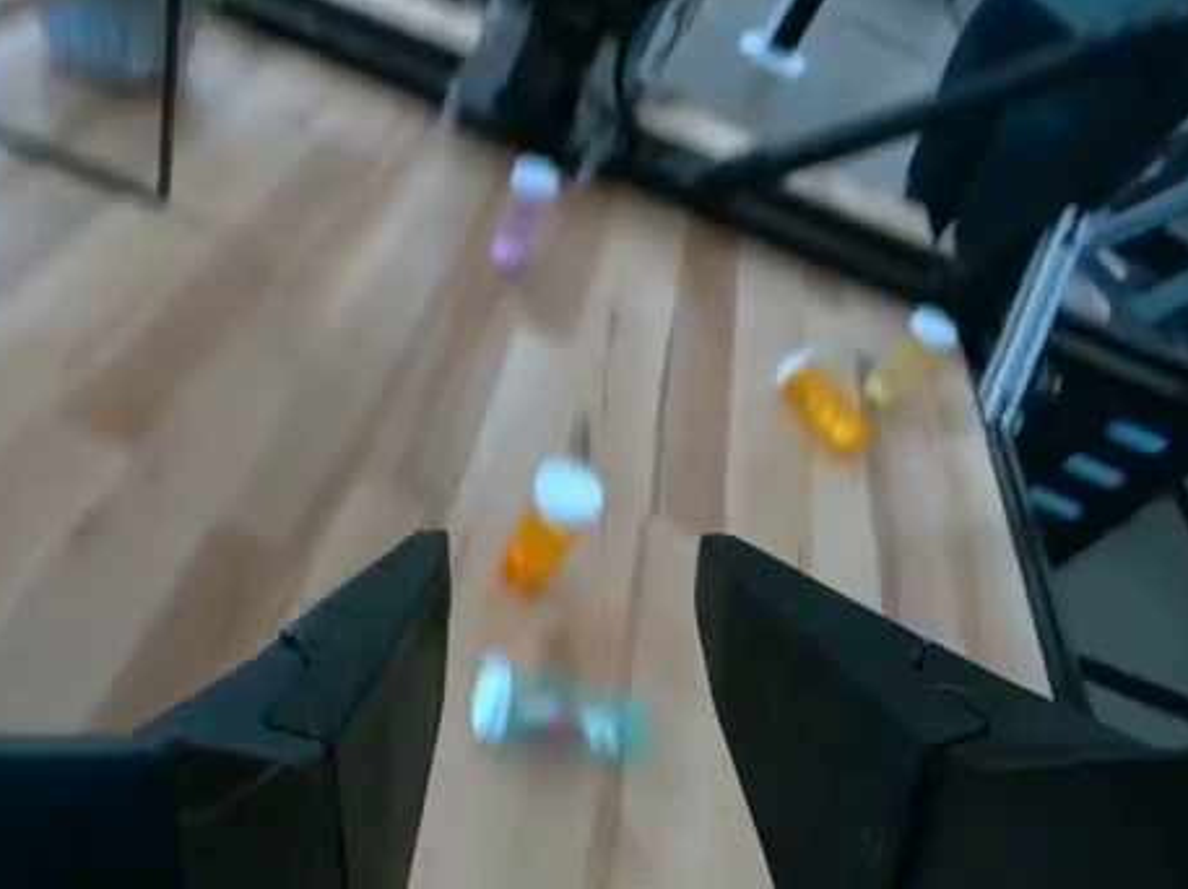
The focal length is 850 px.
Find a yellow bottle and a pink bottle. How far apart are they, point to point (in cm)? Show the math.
Yellow bottle: at (822, 404), depth ≈ 49.6 cm
Pink bottle: at (534, 196), depth ≈ 47.7 cm
Offset in the image plane ≈ 20.7 cm
Depth offset = 49.6 - 47.7 = 1.9 cm
Total distance = √(offset in the image plane² + depth offset²) = √(20.7² + 1.9²) = 20.8 cm
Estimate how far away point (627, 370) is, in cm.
48.3
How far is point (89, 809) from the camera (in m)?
0.034
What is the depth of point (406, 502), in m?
0.373
